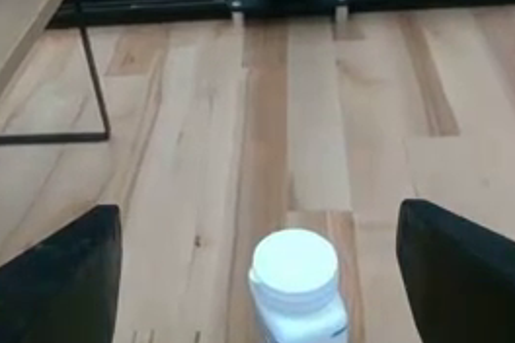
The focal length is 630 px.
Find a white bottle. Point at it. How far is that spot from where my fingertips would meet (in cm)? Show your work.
Where the fingertips would meet: pixel (257, 232), depth ~ 11.0 cm
White bottle: pixel (295, 273), depth ~ 28.6 cm
Ahead = object depth - fingertip depth = 28.6 - 11.0 = 17.6 cm
Right of the fingertips ~ 3.3 cm
Down from the fingertips ~ 5.0 cm
Total distance = sqrt(ahead**2 + right**2 + down**2) = sqrt(17.6**2 + 3.3**2 + 5.0**2) = 18.6 cm
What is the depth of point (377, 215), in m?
0.424
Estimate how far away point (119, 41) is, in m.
0.670
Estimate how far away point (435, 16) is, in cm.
64.0
